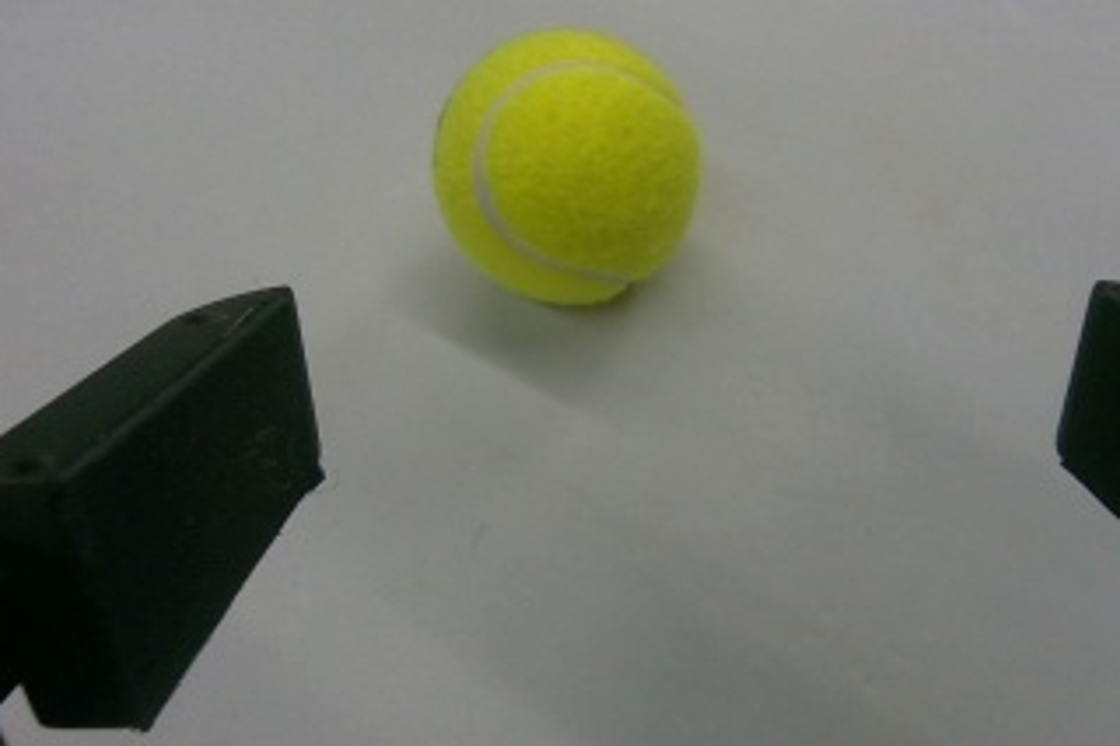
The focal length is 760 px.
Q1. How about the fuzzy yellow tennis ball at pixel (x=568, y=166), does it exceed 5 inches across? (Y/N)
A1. N.

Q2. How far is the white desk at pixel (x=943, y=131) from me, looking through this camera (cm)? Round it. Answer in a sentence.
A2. Measured from the camera, the white desk at pixel (x=943, y=131) is 25 centimetres away.

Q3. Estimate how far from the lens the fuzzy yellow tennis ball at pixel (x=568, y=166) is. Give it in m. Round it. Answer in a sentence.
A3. Seen from the camera, the fuzzy yellow tennis ball at pixel (x=568, y=166) lies at a depth of 0.16 metres.

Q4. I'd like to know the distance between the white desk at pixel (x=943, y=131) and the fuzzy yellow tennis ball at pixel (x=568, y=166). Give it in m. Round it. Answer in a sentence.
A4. The real-world distance between the white desk at pixel (x=943, y=131) and the fuzzy yellow tennis ball at pixel (x=568, y=166) is approximately 0.15 metres.

